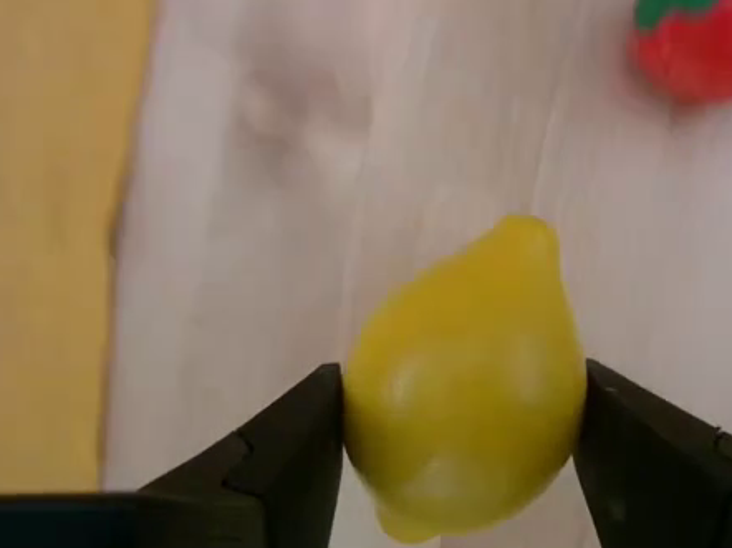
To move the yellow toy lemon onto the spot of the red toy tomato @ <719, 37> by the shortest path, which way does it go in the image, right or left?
Right

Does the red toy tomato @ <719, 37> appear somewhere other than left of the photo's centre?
Yes

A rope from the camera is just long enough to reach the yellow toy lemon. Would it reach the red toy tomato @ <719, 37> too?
No

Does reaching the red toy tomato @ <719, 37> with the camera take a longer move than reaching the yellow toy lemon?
Yes

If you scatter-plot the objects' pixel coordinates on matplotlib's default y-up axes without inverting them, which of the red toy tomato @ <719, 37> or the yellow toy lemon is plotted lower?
The red toy tomato

